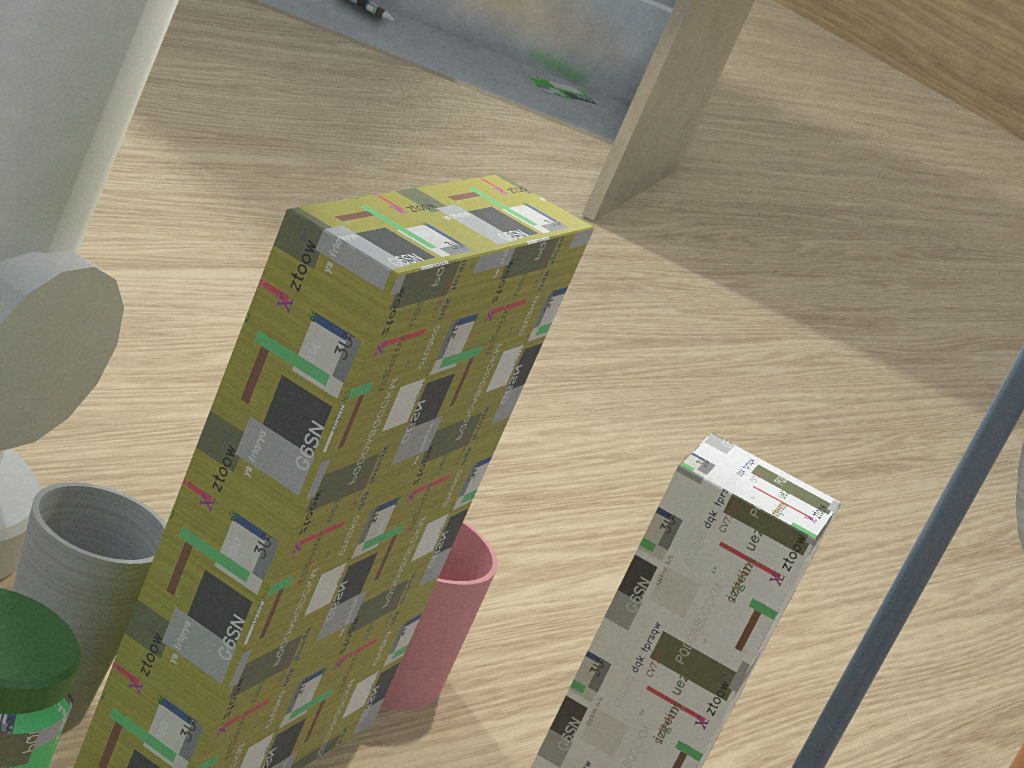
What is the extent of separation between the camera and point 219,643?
83.1 cm

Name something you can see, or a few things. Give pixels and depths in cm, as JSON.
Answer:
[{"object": "cup", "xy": [86, 576], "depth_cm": 87.3}]

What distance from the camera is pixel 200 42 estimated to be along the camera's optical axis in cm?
205.6

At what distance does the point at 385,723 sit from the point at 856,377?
98.9 centimetres

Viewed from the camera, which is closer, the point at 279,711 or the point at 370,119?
the point at 279,711

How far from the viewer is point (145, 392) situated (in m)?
1.274

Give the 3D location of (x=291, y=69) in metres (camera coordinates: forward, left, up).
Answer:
(2.102, 0.238, 0.339)

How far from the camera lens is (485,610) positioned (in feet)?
3.913

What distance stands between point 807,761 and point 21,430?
0.436m

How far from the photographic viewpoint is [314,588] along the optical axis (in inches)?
33.77

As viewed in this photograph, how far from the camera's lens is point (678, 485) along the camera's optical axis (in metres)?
0.980

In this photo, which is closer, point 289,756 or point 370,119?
point 289,756

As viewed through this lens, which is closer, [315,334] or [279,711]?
[315,334]

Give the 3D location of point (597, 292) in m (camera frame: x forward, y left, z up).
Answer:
(1.835, -0.080, 0.086)

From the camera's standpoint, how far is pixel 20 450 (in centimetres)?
114.2

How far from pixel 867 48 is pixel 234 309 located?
2.652 m

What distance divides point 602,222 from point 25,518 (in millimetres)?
1125

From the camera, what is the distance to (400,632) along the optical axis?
3.255 ft
